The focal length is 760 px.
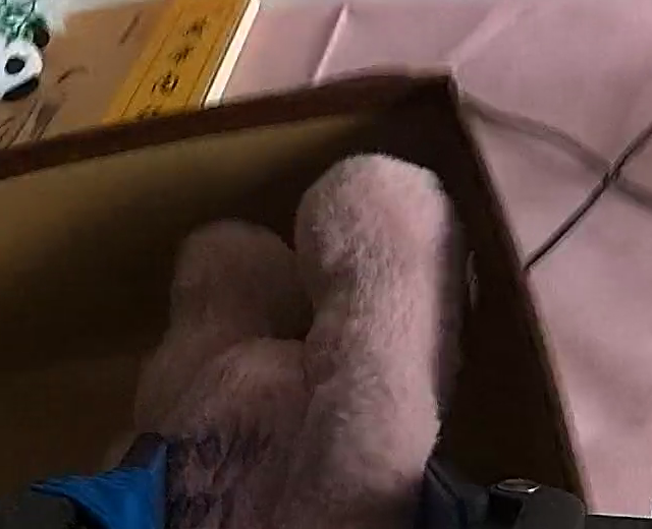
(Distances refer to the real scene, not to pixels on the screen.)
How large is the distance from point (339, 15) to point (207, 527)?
0.378m

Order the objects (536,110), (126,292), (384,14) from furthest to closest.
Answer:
1. (384,14)
2. (536,110)
3. (126,292)

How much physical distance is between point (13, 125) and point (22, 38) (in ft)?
0.209

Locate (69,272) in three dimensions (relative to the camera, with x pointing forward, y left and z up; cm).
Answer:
(24.8, 8.7, -0.3)

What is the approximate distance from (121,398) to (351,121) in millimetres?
132

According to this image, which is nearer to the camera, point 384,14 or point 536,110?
point 536,110

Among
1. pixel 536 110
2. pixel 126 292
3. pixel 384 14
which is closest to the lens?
pixel 126 292

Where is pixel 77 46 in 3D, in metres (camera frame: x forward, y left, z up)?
(0.456, 0.158, 0.141)

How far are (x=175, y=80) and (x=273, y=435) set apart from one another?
0.314 m

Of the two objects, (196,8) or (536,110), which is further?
(196,8)

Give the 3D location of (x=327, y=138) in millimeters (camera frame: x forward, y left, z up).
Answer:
(223, -1, 37)

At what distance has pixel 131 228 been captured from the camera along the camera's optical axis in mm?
237

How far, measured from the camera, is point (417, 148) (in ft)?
0.731

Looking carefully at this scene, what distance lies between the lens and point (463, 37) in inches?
16.09

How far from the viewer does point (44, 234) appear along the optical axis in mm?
235

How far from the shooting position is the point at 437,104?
0.218m

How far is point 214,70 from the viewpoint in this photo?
1.314 feet

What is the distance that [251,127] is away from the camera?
0.219m

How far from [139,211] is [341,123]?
2.70 inches

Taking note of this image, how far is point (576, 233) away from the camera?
301 millimetres

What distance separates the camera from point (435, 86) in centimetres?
21.5
